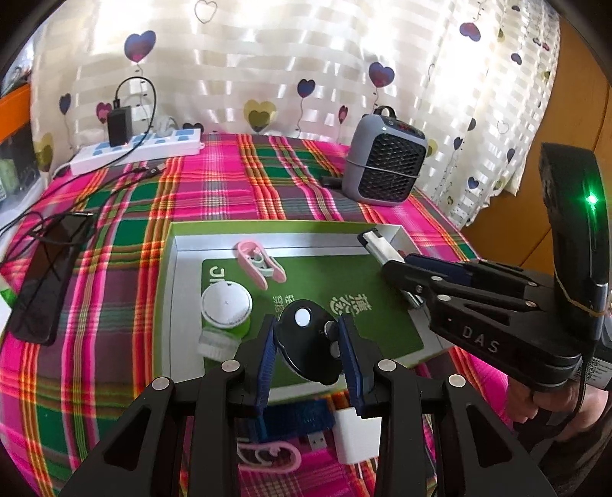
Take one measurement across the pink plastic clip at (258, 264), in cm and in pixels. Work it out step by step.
Physical size ≈ 2.4 cm
Edges: (247, 274), (269, 255)
Size in the image = √((269 − 247)² + (274 − 255)²) = 29 px
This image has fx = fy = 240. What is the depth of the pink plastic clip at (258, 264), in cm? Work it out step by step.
Depth = focal length × physical size ÷ size in the image = 240 × 2.4 ÷ 29 = 19.9 cm
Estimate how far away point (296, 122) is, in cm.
45.2
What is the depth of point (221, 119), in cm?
39.4
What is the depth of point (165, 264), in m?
0.16
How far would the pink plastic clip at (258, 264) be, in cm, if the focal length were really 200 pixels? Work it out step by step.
Depth = focal length × physical size ÷ size in the image = 200 × 2.4 ÷ 29 = 16.6 cm
